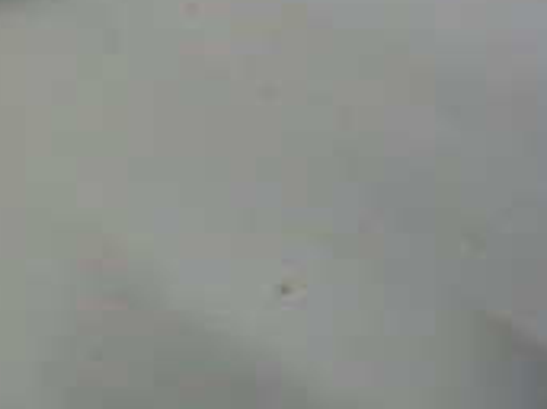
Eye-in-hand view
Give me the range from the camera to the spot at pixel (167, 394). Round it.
0.12 m.
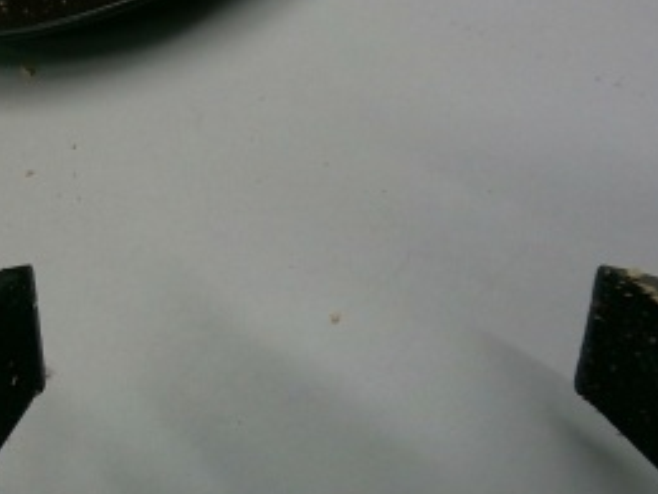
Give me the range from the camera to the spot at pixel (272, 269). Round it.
0.13 m.
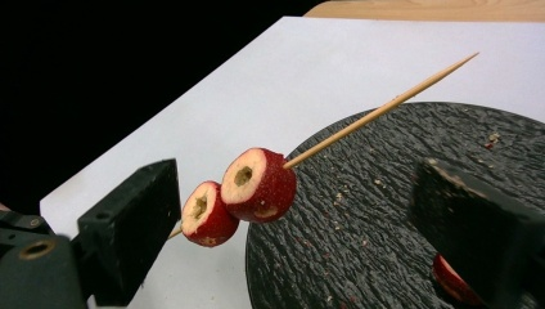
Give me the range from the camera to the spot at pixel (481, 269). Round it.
0.07 m.
